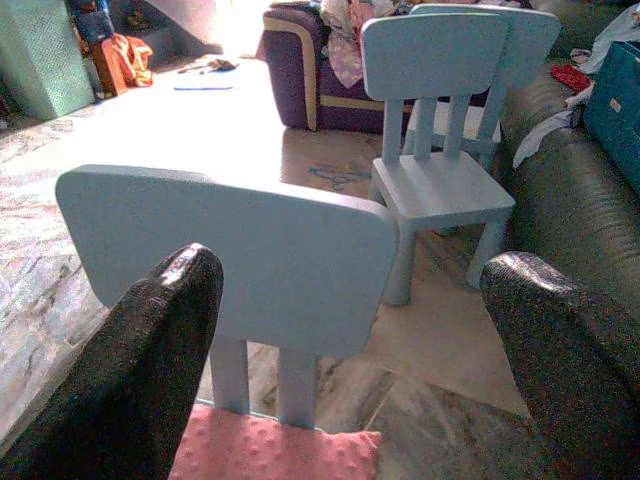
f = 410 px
- Could you estimate how far pixel (34, 260) is from the camera?
- I'd say 50.9 in.
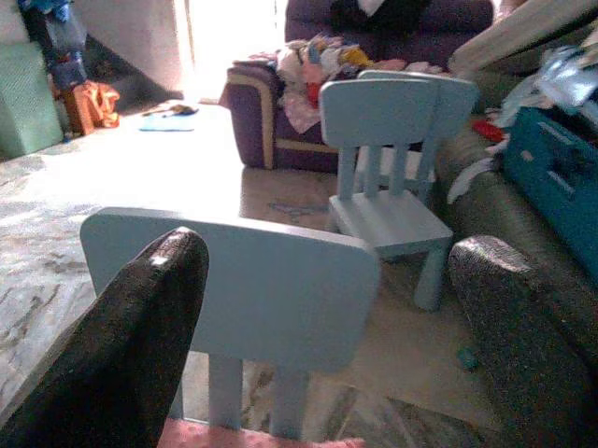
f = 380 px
- Could you estimate how far pixel (539, 164) is from the camera?
- I'd say 35.0 in.
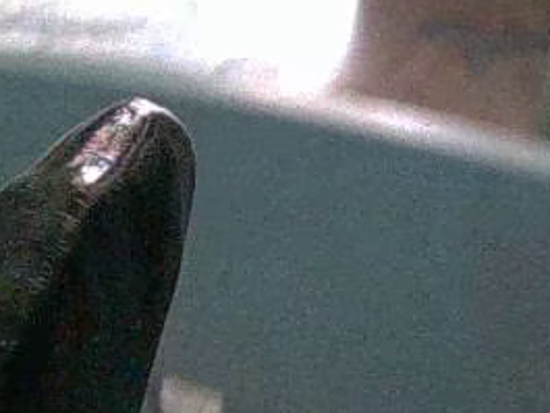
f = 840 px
- Could you estimate how far pixel (121, 256) is from the camera?
- I'd say 3.3 in.
